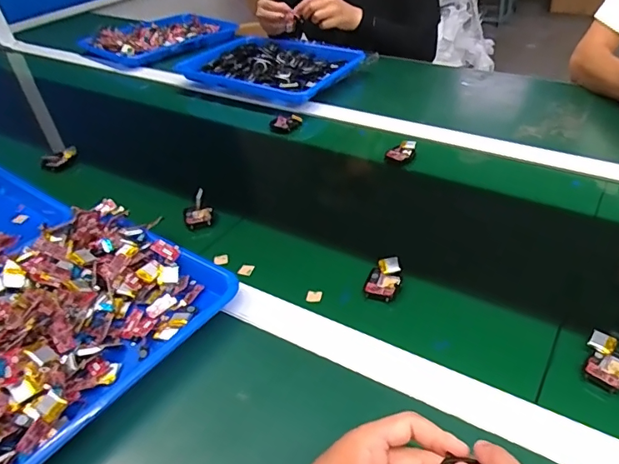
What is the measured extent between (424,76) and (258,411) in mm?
721

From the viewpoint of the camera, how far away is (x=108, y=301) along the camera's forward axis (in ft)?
1.729

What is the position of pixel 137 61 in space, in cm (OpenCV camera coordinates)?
(-36.5, -36.9, 111.2)

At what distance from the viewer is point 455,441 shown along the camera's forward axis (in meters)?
0.317

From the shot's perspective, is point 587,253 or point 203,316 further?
point 587,253

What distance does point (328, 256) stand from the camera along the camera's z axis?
0.640 m

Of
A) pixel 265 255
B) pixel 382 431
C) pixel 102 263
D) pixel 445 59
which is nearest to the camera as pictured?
pixel 382 431

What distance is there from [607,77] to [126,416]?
867 millimetres

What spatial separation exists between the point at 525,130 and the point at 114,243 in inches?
24.39

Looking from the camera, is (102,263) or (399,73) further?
(399,73)

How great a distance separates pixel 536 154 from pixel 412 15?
51.8cm

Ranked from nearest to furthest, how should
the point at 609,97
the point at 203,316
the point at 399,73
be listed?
1. the point at 203,316
2. the point at 609,97
3. the point at 399,73

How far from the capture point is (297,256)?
649mm

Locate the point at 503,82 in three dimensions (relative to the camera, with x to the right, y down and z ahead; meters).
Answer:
(0.376, -0.288, 0.891)

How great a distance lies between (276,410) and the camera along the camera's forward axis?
0.422 meters

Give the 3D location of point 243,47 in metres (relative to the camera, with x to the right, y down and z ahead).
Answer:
(-0.125, -0.366, 0.992)

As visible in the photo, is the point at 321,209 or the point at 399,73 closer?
the point at 399,73

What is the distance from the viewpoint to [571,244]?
99.7 centimetres

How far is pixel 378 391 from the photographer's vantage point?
0.423 metres

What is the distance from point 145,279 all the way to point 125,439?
167 mm

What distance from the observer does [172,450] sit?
0.404 metres

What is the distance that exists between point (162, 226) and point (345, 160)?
728 mm

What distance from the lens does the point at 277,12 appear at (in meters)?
0.993
